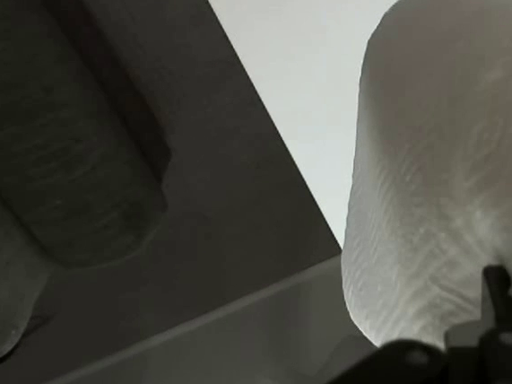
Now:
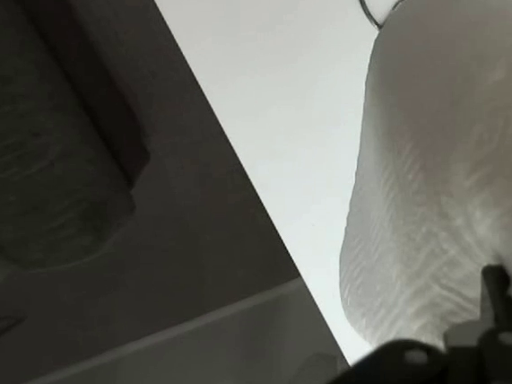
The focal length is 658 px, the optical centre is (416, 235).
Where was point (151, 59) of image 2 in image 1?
[168, 60]
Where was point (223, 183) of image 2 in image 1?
[241, 177]
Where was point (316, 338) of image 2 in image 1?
[340, 322]
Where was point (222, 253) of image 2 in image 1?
[242, 245]
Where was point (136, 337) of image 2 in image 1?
[161, 330]
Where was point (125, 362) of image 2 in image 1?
[152, 354]
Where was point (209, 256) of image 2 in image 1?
[229, 248]
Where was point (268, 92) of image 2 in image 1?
[320, 96]
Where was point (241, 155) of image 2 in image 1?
[295, 155]
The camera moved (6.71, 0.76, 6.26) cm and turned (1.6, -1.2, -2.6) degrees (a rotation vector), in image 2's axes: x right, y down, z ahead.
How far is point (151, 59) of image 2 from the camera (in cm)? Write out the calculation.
In image 1: (168, 60)
Lens distortion: small
Corrected for the turn = (168, 60) rotated by (-1.6, 1.2, 2.6) degrees = (193, 70)
Parallax in x = 193 - 151 = 42 px
Pixels from centre = 193 - 416 = -223 px
Depth = (focal length · move right - pixels from centre · move ahead) / parallax = (658 · 6.71 - (-223) · 6.26) / 42 = (4415.18 - (-1395.98)) / 42 = 5811.16 / 42 = 138.4 cm
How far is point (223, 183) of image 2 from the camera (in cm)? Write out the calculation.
In image 1: (241, 177)
Lens distortion: small
Corrected for the turn = (241, 177) rotated by (-1.6, 1.2, 2.6) degrees = (258, 188)
Parallax in x = 258 - 223 = 35 px
Pixels from centre = 258 - 416 = -158 px
Depth = (focal length · move right - pixels from centre · move ahead) / parallax = (658 · 6.71 - (-158) · 6.26) / 35 = (4415.18 - (-989.08)) / 35 = 5404.26 / 35 = 154.4 cm
